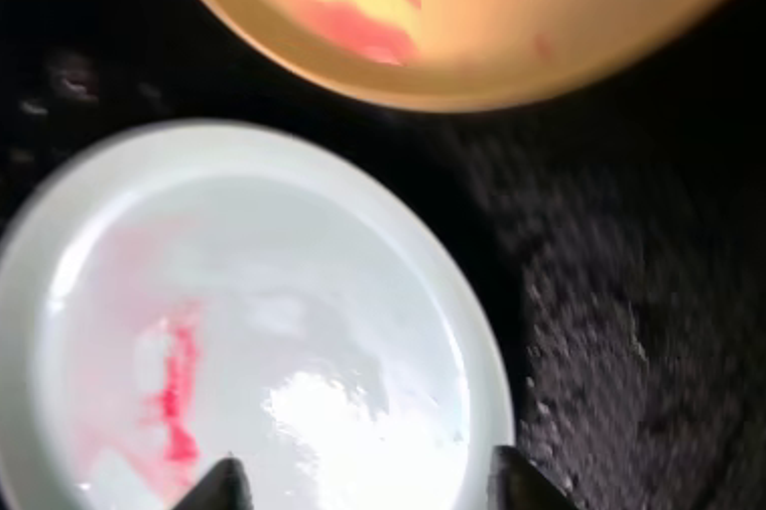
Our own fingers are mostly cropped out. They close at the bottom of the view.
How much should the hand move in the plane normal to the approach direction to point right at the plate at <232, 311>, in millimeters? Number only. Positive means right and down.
(-40, 33)
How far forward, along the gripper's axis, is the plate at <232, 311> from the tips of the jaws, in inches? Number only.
4.7
